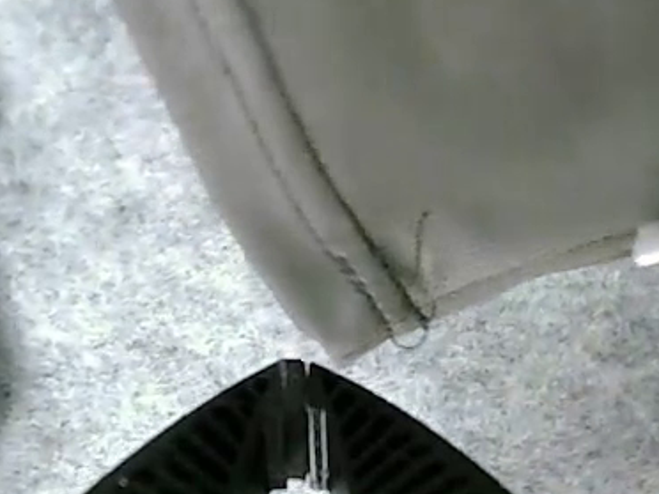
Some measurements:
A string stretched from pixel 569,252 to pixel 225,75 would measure 3 inches.
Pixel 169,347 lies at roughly 7 inches from the camera.
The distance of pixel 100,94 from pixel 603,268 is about 4 inches.
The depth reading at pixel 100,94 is 6 inches.
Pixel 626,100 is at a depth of 6 inches.
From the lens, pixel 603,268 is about 6 inches away.
